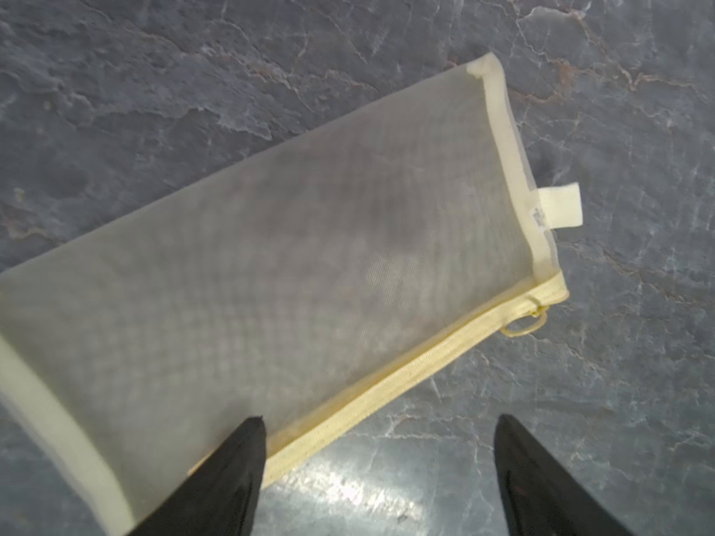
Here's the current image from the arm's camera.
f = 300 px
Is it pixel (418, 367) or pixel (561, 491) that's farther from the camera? Pixel (418, 367)
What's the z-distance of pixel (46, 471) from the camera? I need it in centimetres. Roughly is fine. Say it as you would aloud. Twelve centimetres
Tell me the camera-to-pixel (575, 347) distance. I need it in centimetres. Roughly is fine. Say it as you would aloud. Seventeen centimetres
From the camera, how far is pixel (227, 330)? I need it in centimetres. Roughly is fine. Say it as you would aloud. Twelve centimetres
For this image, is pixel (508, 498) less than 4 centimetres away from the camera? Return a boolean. False
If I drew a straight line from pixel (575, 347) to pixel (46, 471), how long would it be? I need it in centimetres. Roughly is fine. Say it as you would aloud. Twenty-five centimetres
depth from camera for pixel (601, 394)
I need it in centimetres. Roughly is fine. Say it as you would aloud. Eighteen centimetres
